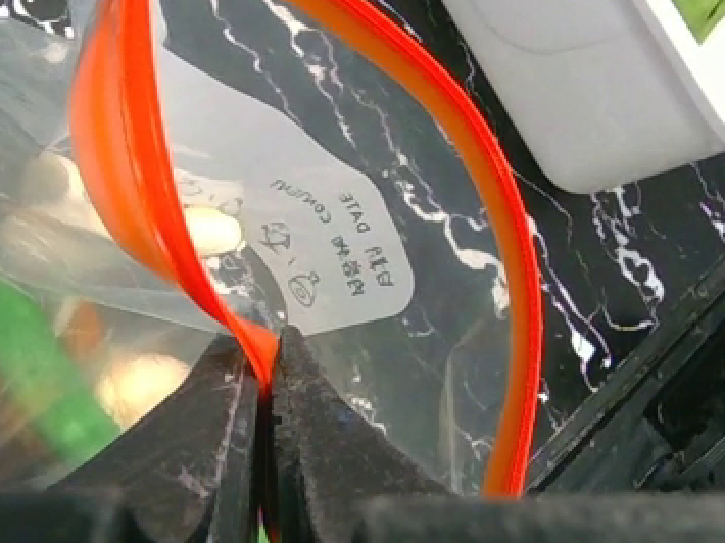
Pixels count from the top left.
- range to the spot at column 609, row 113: 48.0 cm.
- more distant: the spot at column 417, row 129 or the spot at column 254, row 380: The spot at column 417, row 129.
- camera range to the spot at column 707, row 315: 59.9 cm.
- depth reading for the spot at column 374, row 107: 50.1 cm.
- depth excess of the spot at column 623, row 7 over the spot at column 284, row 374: 32.0 cm.
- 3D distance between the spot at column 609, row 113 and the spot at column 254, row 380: 40.7 cm.
